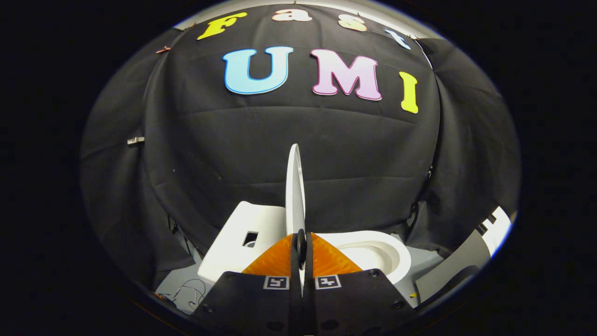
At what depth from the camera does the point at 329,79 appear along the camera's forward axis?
1.834ft

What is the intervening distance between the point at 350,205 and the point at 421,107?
2.793ft

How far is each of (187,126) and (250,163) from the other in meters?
0.38

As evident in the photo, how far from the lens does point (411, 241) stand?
0.93 m

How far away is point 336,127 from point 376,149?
10.20 inches

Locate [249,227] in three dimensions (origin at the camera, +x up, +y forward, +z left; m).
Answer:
(-0.169, 0.386, 0.148)

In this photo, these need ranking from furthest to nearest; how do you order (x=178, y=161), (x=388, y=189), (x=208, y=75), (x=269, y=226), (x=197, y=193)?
(x=388, y=189) > (x=197, y=193) > (x=178, y=161) > (x=208, y=75) > (x=269, y=226)

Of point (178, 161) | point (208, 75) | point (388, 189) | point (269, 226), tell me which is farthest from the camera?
point (388, 189)

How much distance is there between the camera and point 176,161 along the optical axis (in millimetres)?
586

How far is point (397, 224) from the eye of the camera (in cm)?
101.7

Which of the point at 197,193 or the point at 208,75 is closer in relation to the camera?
the point at 208,75

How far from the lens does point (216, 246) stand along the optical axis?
0.27 m

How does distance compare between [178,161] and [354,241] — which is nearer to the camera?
[354,241]

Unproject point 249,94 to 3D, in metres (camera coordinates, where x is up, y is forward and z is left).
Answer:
(0.388, 0.535, 0.224)

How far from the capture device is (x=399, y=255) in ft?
1.36

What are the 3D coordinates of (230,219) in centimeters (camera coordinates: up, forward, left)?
(-15.0, 39.0, 20.9)

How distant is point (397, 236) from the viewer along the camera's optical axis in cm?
99.4

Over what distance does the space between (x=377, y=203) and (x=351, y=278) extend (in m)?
0.93

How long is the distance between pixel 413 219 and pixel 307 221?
3.147ft

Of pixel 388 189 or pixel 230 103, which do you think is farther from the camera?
pixel 388 189

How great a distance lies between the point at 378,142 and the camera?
711mm

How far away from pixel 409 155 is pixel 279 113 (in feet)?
2.60

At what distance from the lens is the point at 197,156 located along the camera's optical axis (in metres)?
0.60
